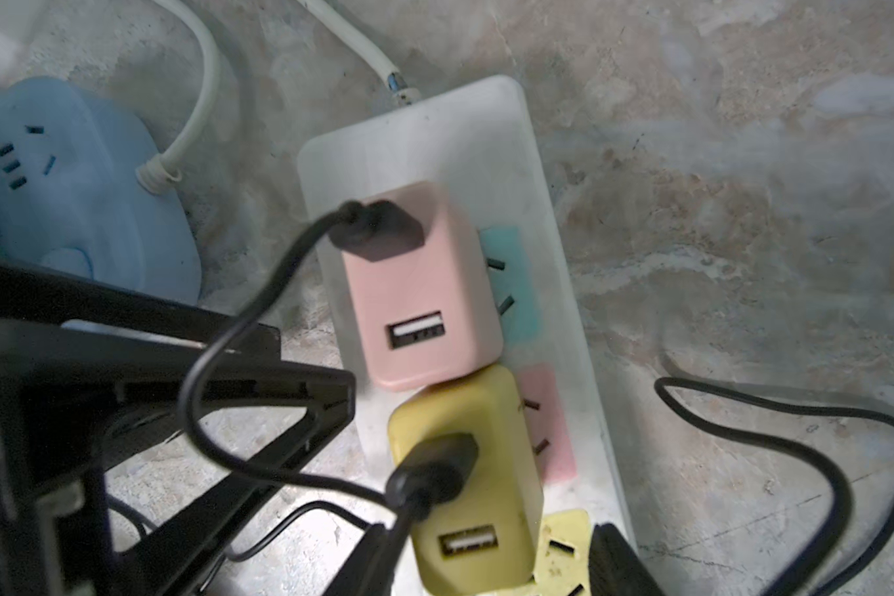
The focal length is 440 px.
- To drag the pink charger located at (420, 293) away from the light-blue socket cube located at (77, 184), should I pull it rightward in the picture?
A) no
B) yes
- B
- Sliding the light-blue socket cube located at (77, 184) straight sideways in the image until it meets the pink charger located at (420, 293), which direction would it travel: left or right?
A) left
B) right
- B
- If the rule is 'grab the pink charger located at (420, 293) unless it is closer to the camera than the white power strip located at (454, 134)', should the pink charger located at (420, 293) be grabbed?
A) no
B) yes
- A
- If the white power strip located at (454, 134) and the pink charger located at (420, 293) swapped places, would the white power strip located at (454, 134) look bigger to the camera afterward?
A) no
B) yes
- B
